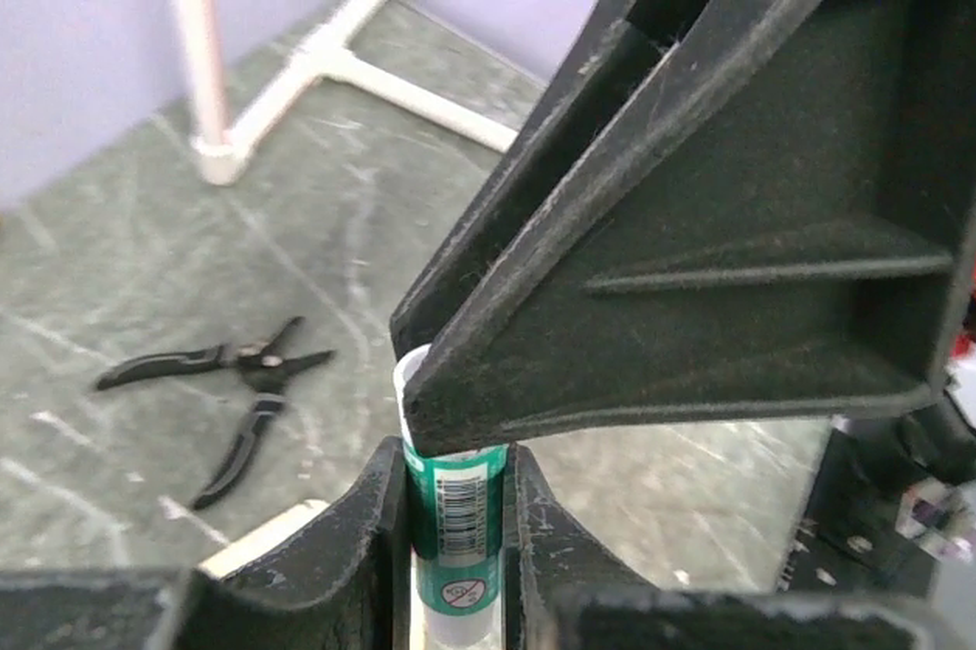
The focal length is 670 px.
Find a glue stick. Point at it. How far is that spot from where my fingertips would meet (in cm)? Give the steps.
Where the fingertips would meet: at (467, 455), depth ≈ 14.9 cm
Glue stick: at (453, 480), depth ≈ 11.5 cm
Ahead = object depth - fingertip depth = 11.5 - 14.9 = -3.4 cm
Right of the fingertips ≈ -0.1 cm
Down from the fingertips ≈ 0.0 cm
Distance = √(ahead² + right² + down²) = √((-3.4)² + (-0.1)² + 0.0²) = 3.4 cm
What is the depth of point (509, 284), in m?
0.094
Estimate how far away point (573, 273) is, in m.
0.095
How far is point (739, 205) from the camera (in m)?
0.094
